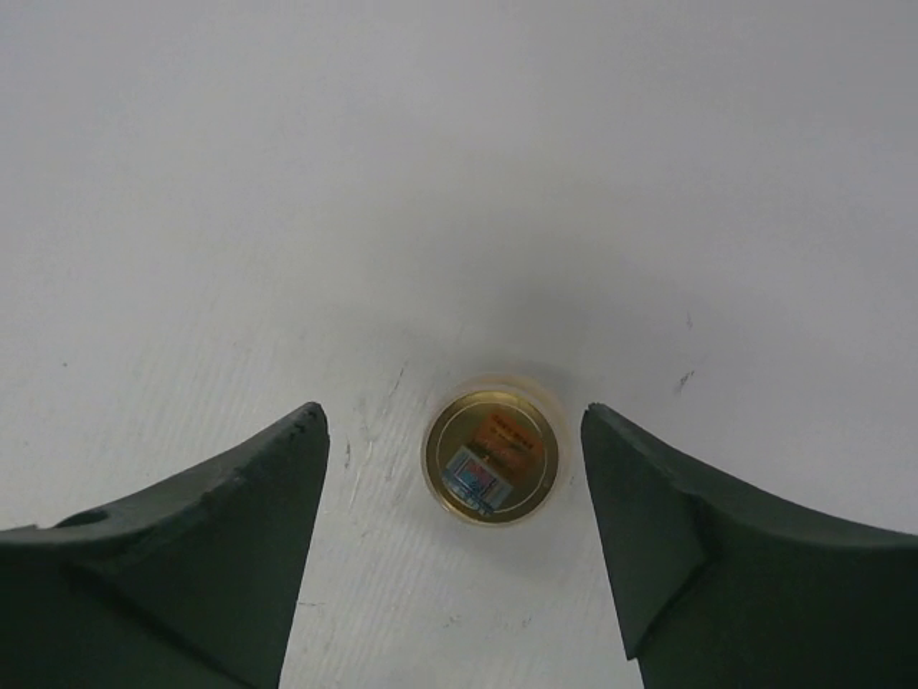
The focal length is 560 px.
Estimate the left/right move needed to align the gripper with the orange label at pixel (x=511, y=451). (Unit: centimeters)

1.5 to the right

